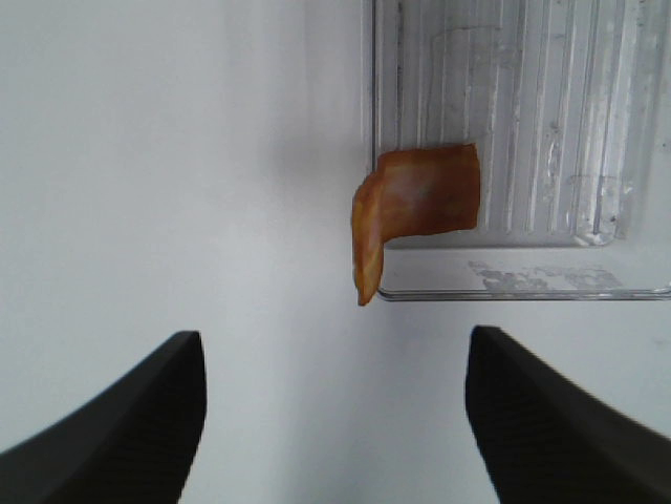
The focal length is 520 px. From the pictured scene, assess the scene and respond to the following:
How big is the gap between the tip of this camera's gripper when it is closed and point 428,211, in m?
0.147

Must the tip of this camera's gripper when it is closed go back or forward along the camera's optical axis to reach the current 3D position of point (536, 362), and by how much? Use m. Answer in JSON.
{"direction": "back", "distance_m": 0.021}

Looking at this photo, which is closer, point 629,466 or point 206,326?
point 629,466

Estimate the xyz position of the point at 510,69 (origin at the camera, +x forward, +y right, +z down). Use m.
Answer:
(0.244, 0.083, -0.074)

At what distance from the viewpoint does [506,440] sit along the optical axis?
99 mm

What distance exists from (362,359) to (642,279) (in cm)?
15.1

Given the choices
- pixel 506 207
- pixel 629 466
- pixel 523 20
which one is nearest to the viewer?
pixel 629 466

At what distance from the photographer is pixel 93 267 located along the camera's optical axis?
269 mm

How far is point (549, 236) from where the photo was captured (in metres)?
0.264

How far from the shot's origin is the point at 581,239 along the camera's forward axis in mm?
264

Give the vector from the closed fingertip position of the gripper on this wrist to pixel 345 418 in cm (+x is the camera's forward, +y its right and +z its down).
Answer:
(17.1, 0.7, 7.5)

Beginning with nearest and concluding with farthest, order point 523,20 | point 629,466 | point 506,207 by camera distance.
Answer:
point 629,466 < point 523,20 < point 506,207

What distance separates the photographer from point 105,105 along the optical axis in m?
0.249

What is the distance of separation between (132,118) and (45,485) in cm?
21.4

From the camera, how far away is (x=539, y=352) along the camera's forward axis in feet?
0.923

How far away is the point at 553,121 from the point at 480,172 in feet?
0.134

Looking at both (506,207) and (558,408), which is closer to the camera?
(558,408)

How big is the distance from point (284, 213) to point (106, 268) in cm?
9.7

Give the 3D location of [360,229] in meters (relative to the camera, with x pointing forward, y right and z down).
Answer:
(0.174, 0.009, 0.000)

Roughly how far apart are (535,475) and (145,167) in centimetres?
22.2

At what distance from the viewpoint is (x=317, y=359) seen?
0.927 feet

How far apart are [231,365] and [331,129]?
0.454 ft

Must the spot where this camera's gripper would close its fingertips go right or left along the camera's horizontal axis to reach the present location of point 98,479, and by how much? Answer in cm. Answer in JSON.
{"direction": "left", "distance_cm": 3.1}

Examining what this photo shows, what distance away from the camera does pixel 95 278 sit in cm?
27.0

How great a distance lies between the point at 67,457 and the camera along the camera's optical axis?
0.230ft

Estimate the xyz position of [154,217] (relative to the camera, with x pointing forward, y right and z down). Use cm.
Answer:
(26.2, -9.0, -0.6)
